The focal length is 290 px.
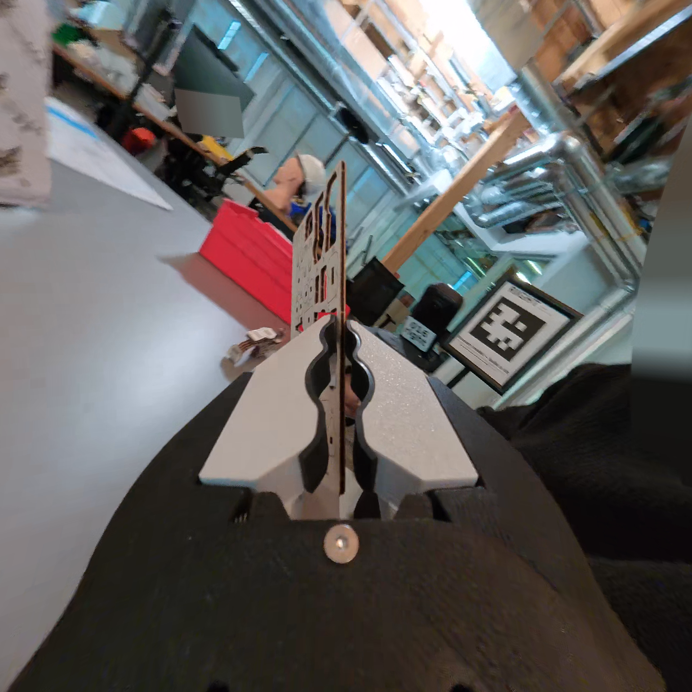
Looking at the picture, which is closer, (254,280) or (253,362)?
(253,362)

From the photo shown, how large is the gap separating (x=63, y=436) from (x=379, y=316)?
2.758m

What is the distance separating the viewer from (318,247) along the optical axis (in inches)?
6.89

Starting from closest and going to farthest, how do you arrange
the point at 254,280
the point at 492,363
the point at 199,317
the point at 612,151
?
the point at 199,317, the point at 254,280, the point at 492,363, the point at 612,151

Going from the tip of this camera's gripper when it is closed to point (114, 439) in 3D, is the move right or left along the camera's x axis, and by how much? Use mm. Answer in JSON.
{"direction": "left", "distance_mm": 135}

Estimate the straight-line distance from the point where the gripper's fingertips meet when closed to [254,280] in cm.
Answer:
42.1

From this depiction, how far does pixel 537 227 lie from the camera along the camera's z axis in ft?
11.990

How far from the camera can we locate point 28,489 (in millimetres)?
128

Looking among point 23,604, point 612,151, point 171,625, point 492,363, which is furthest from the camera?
point 612,151

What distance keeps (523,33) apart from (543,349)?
100.50 inches

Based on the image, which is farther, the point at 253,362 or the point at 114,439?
the point at 253,362

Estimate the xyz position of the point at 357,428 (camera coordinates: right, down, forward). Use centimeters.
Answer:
(0.3, 2.2, 7.6)

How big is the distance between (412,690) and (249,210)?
703 mm

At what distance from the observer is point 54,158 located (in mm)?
391

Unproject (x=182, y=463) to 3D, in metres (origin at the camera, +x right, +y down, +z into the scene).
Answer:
(-0.038, 0.027, 0.067)

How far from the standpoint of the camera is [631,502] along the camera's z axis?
8.93 inches

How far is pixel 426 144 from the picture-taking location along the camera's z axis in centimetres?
412.5

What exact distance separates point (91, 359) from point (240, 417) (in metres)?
0.190

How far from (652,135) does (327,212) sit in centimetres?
373.9

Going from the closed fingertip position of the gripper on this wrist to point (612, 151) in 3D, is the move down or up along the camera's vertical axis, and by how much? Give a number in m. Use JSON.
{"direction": "up", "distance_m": 1.637}

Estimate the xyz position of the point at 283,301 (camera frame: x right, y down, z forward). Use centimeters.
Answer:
(-11.6, -8.3, 54.0)

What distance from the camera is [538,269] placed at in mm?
3709

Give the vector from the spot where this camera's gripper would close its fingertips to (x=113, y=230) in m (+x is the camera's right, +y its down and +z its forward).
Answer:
(-0.285, -0.127, 0.203)

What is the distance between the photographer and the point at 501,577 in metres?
0.046

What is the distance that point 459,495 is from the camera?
6.2 centimetres

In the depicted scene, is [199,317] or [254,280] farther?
[254,280]

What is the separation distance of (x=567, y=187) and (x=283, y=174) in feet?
7.400
